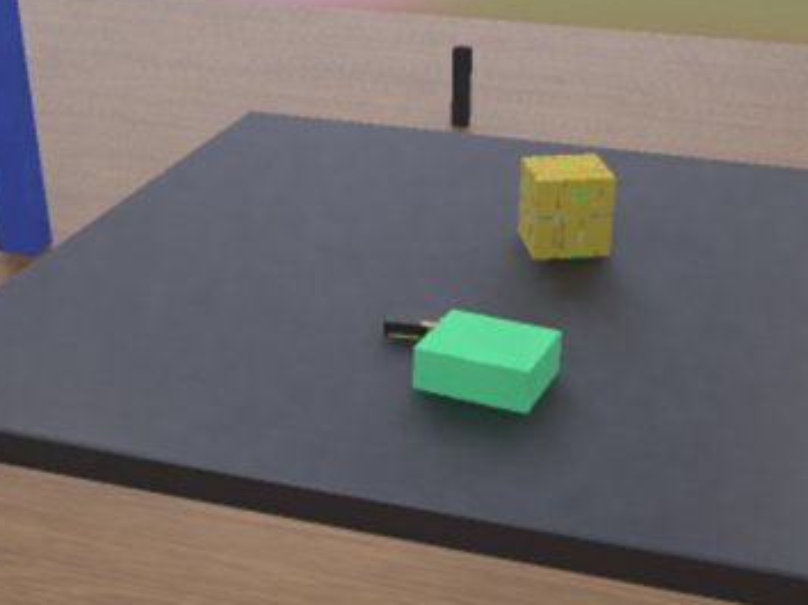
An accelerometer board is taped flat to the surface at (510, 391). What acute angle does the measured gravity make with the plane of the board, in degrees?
0 deg
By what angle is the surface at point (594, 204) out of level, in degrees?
90 deg
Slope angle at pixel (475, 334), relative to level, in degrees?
0 deg
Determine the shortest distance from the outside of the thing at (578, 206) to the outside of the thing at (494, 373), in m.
0.186 m
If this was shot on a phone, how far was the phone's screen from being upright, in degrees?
25 deg
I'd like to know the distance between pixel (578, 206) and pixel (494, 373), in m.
0.276 m
